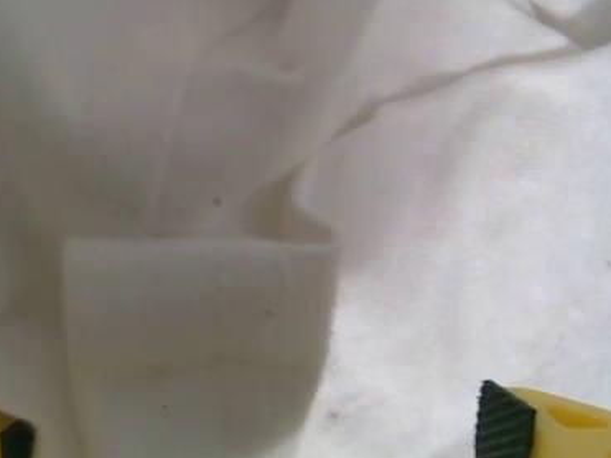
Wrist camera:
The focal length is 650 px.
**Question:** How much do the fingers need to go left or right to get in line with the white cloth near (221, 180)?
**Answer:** My estimate is 0.6 centimetres left.

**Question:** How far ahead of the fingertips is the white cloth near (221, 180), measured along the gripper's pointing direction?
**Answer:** Roughly 2.0 centimetres ahead of the tips.

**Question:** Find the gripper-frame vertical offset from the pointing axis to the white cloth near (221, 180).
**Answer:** Roughly 2.9 centimetres up.

